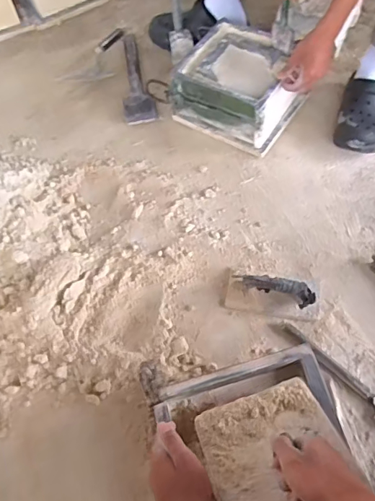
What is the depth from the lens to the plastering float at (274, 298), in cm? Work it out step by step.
Edges: (226, 289), (318, 304)
Real span across the view ≈ 17.7 cm
Span in the image = √((318 − 226)² + (304 − 289)²) = 93 px
Focal length ≈ 460 px
Depth = focal length × real span ÷ span in the image = 460 × 17.7 ÷ 93 = 87.5 cm
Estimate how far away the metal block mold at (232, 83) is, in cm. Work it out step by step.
Edges: (268, 32), (196, 130)
Real span across the view ≈ 28.1 cm
Span in the image = √((268 − 196)² + (130 − 32)²) = 122 px
Depth = focal length × real span ÷ span in the image = 460 × 28.1 ÷ 122 = 106.0 cm
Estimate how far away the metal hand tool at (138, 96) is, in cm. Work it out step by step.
Edges: (125, 34), (147, 122)
Real span across the view ≈ 23.2 cm
Span in the image = √((147 − 125)² + (122 − 34)²) = 91 px
Depth = focal length × real span ÷ span in the image = 460 × 23.2 ÷ 91 = 117.3 cm
